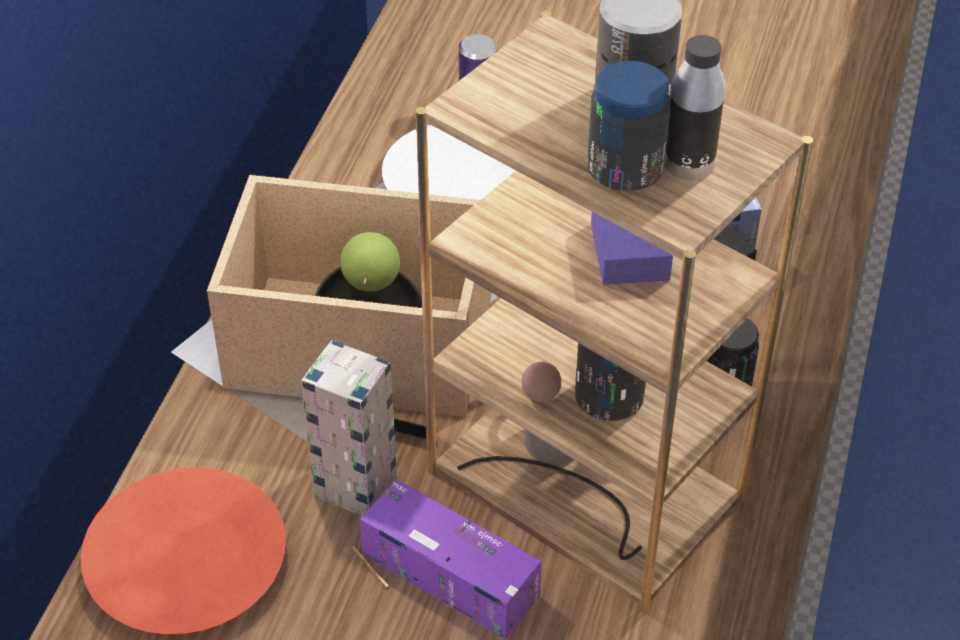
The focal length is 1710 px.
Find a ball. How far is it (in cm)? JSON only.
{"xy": [541, 381], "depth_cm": 178.8}
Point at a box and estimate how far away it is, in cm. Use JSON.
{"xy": [451, 558], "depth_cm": 182.8}
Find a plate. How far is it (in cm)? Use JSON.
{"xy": [183, 550], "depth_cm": 191.1}
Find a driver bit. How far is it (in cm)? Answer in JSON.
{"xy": [370, 567], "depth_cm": 189.5}
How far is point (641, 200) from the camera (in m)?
1.513
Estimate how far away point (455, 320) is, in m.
1.928
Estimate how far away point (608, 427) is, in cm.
179.4
